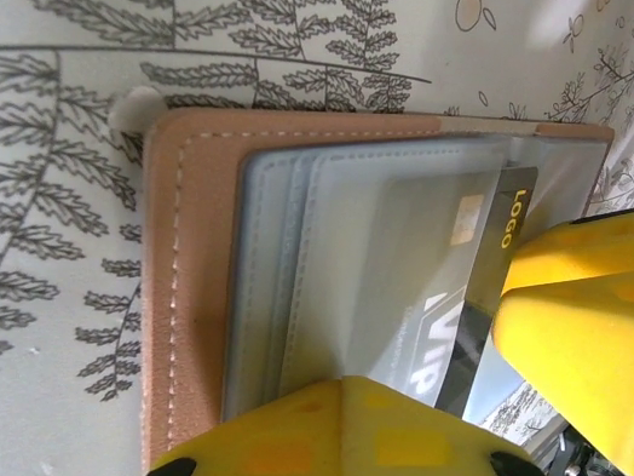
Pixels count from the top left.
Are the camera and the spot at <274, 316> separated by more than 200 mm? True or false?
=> false
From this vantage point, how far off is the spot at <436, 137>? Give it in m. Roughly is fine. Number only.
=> 0.09
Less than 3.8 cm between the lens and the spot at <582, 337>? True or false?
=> false
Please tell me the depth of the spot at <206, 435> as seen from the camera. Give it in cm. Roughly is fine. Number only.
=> 7
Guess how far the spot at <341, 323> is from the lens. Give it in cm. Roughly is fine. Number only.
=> 9
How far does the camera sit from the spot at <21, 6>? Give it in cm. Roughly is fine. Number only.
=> 5
